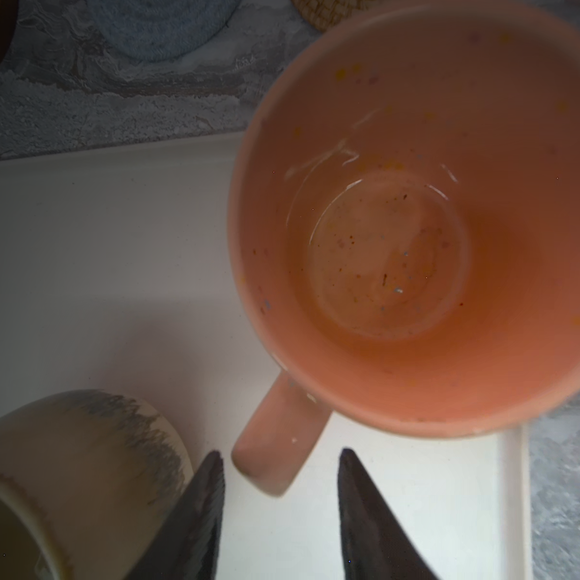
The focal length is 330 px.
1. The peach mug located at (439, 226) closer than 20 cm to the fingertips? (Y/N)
Y
